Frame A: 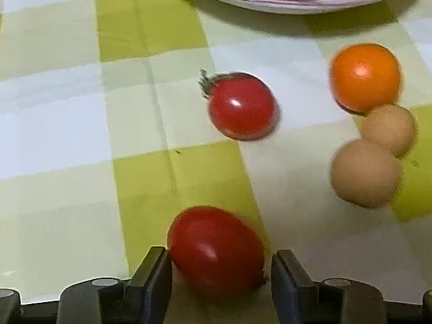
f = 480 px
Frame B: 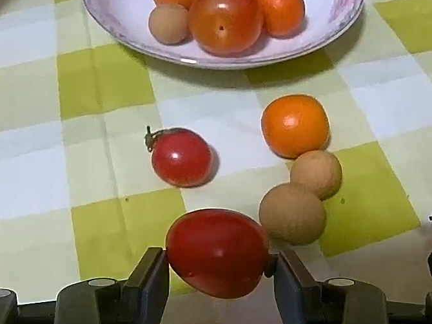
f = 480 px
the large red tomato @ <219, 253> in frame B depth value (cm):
14.5
